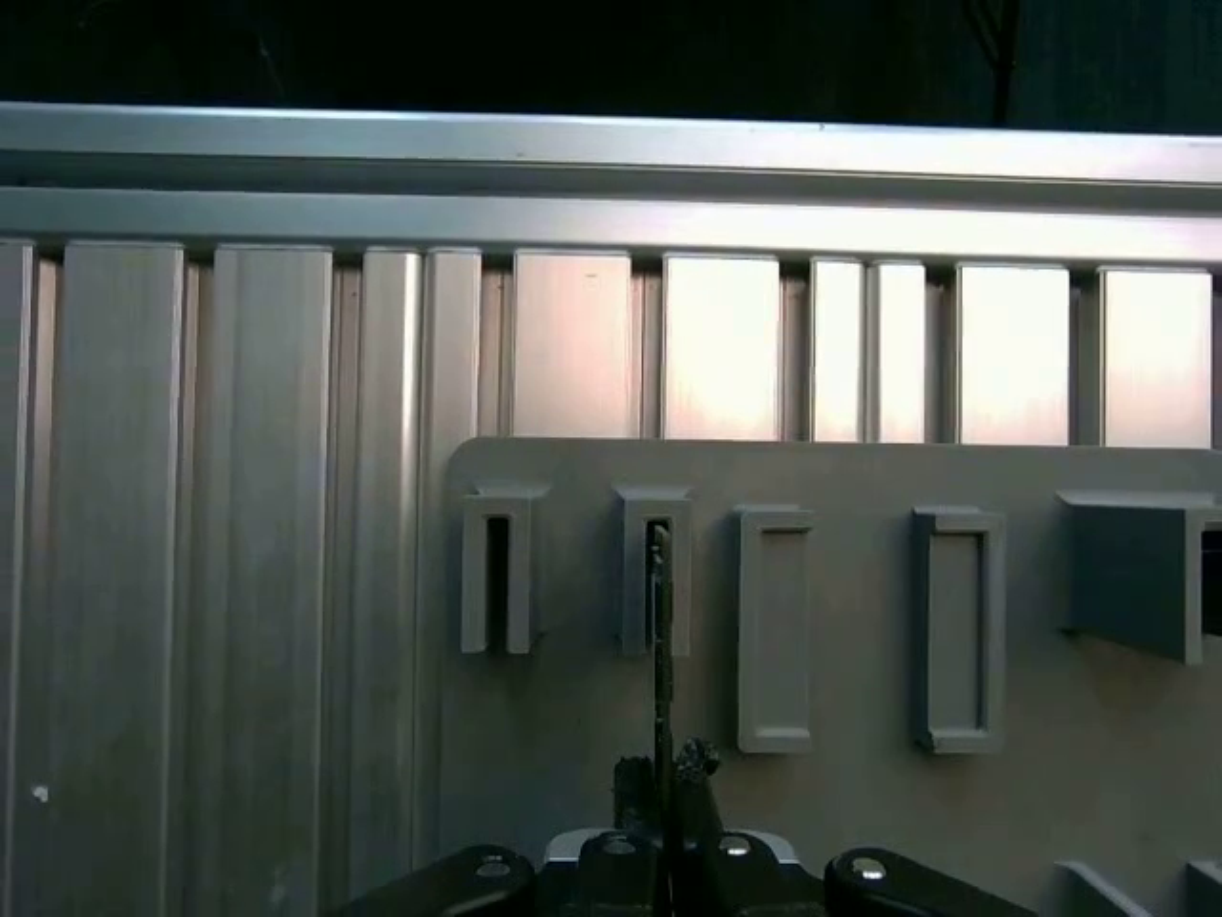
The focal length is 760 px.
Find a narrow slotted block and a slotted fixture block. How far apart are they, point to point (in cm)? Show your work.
Narrow slotted block: at (774, 533), depth ≈ 18.6 cm
Slotted fixture block: at (499, 514), depth ≈ 17.3 cm
Difference in the image plane ≈ 6.6 cm
Depth difference = 18.6 − 17.3 = 1.3 cm
Distance = √(difference in the image plane² + depth difference²) = √(6.6² + 1.3²) = 6.7 cm
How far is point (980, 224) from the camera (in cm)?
20.4
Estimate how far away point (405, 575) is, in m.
0.197
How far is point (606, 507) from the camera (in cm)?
19.3
